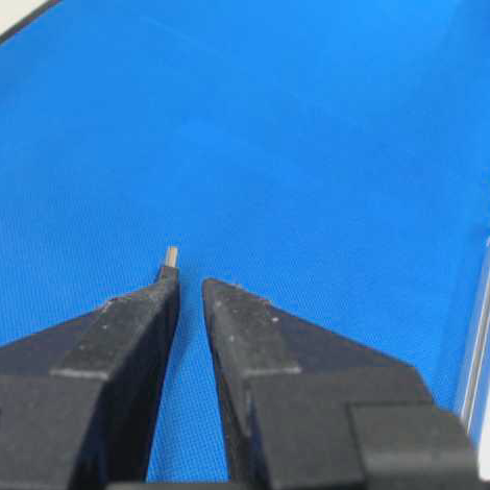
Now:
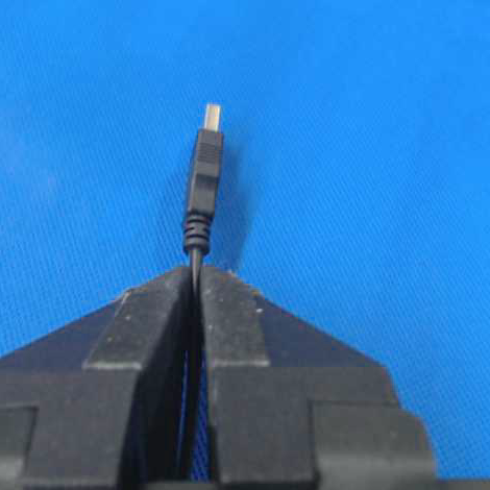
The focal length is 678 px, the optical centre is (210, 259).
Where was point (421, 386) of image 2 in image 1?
hidden
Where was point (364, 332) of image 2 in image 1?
hidden
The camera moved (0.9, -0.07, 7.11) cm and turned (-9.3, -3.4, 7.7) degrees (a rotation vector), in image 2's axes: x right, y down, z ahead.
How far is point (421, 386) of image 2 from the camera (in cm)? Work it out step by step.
Match in image 1: hidden, so can't triangulate
Estimated depth ≈ 15.9 cm
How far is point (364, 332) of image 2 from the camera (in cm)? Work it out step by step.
Match in image 1: hidden, so can't triangulate
Estimated depth ≈ 16.5 cm
